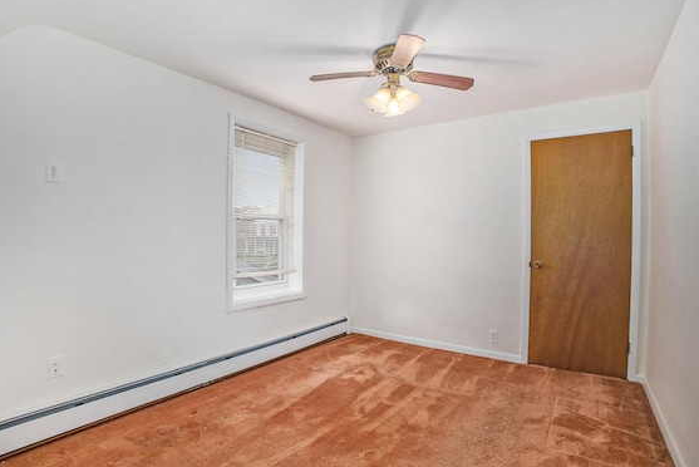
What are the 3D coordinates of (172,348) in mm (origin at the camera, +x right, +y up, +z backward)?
(-1296, -839, -2611)

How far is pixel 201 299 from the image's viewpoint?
2.80 m

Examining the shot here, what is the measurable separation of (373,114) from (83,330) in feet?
9.55

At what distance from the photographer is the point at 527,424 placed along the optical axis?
2325 mm

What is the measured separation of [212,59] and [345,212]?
2.36 metres

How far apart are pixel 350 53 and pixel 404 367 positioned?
2.59m

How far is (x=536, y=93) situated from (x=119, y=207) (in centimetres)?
327

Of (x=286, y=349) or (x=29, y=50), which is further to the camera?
(x=286, y=349)

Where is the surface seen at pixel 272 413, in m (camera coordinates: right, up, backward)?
(-0.51, -1.19, -2.38)

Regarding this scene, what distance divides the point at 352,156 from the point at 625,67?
2.69 metres

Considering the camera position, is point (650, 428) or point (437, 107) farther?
point (437, 107)

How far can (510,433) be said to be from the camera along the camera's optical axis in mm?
2220

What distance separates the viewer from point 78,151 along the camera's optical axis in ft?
7.01

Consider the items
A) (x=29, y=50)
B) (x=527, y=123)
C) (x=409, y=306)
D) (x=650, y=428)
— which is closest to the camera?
(x=29, y=50)

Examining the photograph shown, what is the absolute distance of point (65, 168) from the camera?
2083 mm

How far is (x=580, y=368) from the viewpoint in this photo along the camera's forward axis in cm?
322

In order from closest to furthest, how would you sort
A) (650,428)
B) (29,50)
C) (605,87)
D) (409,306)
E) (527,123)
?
(29,50), (650,428), (605,87), (527,123), (409,306)

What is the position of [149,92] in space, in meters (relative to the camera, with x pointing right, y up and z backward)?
(-1.39, 0.98, -2.47)

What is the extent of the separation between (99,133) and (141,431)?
183 cm

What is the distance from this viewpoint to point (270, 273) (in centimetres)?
352

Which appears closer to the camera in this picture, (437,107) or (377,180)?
(437,107)

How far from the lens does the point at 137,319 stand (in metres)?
2.42

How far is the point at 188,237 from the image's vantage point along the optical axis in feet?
8.93
